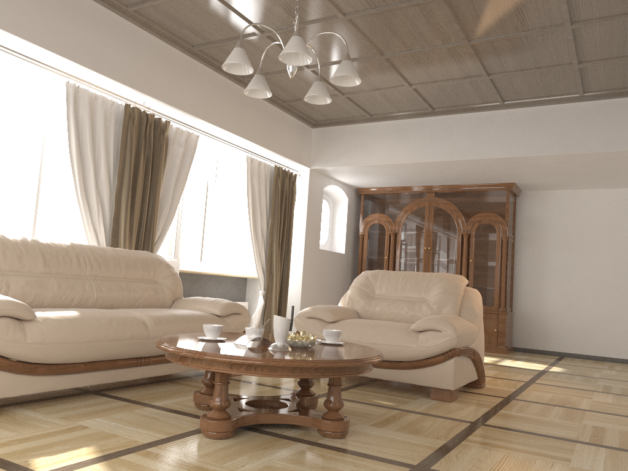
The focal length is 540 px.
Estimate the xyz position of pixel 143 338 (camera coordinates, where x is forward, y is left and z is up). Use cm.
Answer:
(324, 102, -61)

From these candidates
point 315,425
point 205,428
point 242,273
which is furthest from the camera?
point 242,273

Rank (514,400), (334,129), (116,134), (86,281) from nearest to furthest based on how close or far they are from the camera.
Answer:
(86,281) < (514,400) < (116,134) < (334,129)

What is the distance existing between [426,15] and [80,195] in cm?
315

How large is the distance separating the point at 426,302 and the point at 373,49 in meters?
2.33

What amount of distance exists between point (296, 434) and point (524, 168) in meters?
5.09

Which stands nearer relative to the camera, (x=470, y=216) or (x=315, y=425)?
(x=315, y=425)

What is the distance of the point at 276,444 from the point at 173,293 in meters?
2.09

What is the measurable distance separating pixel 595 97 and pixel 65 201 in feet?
17.9

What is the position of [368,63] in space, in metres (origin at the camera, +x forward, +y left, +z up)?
(5.29, -0.53, 1.67)

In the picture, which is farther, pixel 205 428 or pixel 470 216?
pixel 470 216

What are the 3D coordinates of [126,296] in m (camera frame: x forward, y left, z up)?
(3.79, 1.31, -0.43)

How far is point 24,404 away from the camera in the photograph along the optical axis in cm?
280

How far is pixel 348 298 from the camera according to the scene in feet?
15.3

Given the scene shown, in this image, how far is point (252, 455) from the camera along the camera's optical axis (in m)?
2.22

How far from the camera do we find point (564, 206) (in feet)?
24.9

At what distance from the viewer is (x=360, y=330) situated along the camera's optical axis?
3.98m

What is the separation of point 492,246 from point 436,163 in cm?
165

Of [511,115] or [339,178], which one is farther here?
[339,178]

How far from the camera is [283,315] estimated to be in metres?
6.94

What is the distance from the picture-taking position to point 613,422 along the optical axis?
11.0 ft

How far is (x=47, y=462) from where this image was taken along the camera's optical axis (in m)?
1.98

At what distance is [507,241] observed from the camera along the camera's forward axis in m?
7.42
